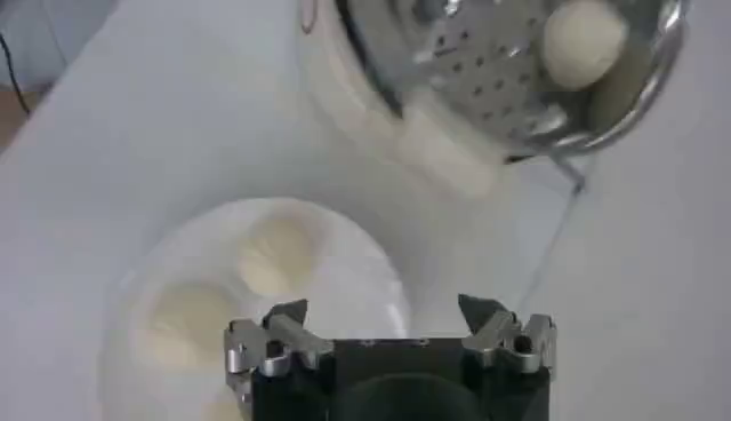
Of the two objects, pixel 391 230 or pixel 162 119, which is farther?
pixel 391 230

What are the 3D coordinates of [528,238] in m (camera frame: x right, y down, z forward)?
(0.233, 0.033, 0.541)

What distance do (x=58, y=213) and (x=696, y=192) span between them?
79.3 centimetres

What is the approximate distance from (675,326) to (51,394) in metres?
0.789

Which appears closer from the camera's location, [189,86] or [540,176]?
[189,86]

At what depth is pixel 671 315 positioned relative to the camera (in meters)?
0.558

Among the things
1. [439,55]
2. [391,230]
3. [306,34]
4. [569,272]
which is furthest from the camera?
[569,272]

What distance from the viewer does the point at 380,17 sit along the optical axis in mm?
277

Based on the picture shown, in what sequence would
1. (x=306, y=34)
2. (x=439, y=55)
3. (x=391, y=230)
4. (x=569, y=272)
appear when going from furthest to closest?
(x=569, y=272)
(x=391, y=230)
(x=306, y=34)
(x=439, y=55)

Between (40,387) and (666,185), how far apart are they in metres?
0.782

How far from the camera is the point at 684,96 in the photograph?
0.543 metres

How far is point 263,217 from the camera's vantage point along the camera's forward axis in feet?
1.229

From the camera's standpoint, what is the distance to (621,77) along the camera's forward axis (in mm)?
330

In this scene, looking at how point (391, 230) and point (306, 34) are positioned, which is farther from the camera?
point (391, 230)

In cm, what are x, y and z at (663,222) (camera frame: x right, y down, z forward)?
(43.3, 0.9, 54.0)

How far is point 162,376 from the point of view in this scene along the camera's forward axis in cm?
36.2

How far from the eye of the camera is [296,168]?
0.408 metres

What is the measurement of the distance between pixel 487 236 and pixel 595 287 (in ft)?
0.586

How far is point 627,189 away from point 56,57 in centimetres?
104.0

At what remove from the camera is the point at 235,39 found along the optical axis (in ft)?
1.244

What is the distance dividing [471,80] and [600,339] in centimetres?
43.9

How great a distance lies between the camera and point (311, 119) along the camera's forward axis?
1.354 ft

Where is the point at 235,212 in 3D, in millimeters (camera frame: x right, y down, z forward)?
(-129, -4, 364)
